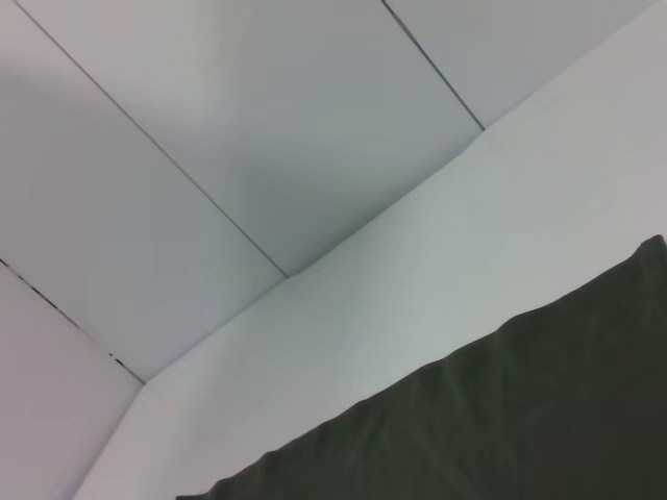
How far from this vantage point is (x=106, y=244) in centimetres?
107.2

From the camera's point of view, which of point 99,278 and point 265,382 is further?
point 99,278

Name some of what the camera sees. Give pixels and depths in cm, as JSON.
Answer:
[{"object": "shirt", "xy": [521, 418], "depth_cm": 40.3}]

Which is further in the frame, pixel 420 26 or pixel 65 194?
pixel 65 194

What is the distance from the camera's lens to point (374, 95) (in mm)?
879

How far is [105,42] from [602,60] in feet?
2.158

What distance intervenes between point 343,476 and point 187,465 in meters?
0.341

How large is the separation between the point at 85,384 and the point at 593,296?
96.8 cm

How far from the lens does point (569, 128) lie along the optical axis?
704mm

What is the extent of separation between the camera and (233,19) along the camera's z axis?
84.5 cm

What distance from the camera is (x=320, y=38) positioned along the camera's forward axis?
0.842 m

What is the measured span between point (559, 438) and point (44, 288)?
3.330 ft

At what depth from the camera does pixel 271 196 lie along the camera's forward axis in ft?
3.216

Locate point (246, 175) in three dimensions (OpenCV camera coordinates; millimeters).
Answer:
(-142, -119, 967)

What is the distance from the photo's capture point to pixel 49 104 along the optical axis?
3.121 ft

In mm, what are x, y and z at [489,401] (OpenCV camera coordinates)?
(104, 103, 438)

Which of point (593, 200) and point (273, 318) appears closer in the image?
point (593, 200)

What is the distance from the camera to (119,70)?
905mm
